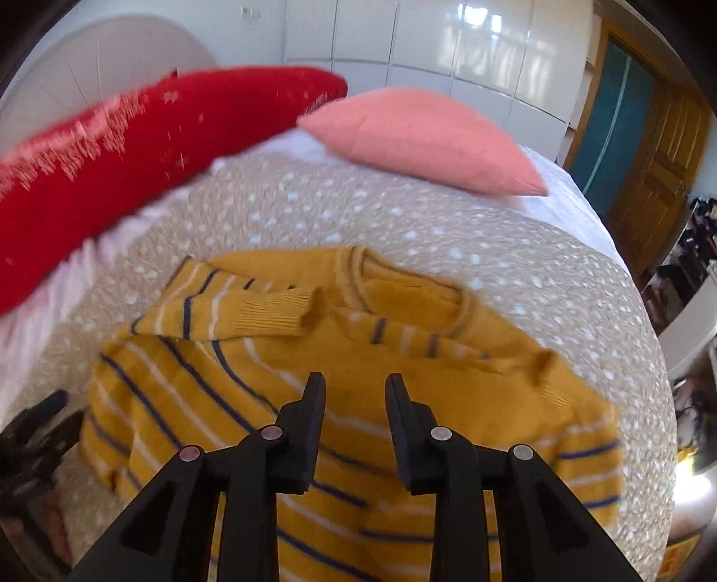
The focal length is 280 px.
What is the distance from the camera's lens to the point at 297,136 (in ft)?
1.799

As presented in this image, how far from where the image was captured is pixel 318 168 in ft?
1.330

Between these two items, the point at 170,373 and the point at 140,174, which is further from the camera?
the point at 140,174

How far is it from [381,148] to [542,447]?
0.431 metres

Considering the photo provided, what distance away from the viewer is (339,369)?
6.79 inches

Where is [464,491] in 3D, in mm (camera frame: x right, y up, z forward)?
(26, -45, 52)

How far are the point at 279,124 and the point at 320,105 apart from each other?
8.52 inches

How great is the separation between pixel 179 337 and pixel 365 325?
14.2 centimetres

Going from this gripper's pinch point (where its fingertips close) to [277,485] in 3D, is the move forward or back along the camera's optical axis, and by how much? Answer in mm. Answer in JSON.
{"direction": "back", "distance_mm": 68}

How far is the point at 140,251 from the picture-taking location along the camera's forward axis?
260 mm

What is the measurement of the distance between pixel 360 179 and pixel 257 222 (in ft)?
0.582

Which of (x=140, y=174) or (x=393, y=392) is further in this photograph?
(x=140, y=174)

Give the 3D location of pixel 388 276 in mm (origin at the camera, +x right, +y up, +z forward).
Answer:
(30, 27, 257)

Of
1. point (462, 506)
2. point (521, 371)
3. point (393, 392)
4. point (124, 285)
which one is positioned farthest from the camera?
point (124, 285)

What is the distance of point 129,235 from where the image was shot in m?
0.287

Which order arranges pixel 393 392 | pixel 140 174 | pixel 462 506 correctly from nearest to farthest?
pixel 462 506 → pixel 393 392 → pixel 140 174

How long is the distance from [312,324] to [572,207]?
27.82 inches

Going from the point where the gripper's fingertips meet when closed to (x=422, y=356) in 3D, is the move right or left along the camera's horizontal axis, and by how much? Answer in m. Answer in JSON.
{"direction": "right", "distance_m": 0.045}

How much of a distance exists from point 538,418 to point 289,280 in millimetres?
231

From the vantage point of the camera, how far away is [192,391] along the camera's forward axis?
0.158m

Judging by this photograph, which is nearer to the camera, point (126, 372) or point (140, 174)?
point (126, 372)

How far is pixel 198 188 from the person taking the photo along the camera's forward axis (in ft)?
1.177

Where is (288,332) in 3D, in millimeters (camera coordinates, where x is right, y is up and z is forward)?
(-45, -19, 179)

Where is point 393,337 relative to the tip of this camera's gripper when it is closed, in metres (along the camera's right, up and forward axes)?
(0.025, 0.014, 0.062)

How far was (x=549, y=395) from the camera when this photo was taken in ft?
0.553

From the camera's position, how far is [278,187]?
1.186 feet

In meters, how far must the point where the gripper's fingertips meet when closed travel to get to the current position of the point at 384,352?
0.059
